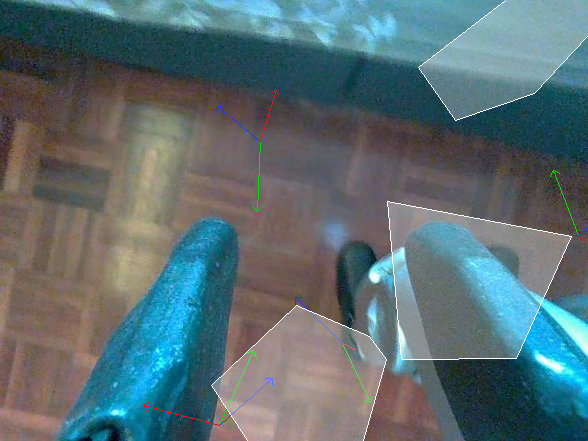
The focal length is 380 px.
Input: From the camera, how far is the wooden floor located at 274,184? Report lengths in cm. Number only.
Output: 64.7
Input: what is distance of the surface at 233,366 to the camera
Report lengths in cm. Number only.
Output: 66.5
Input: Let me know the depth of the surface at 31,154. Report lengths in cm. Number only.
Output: 65.9
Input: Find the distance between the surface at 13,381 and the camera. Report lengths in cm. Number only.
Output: 67.2
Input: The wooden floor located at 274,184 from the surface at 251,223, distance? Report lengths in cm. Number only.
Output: 7.9
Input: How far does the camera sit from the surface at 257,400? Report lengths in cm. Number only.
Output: 66.4
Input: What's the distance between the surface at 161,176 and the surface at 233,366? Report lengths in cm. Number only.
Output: 36.5
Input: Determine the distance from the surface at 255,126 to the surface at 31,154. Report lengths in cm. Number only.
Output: 40.9
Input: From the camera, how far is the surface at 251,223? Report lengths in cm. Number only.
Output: 64.8
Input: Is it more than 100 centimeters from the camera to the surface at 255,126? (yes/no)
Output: No.
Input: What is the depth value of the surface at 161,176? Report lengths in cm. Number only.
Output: 65.1
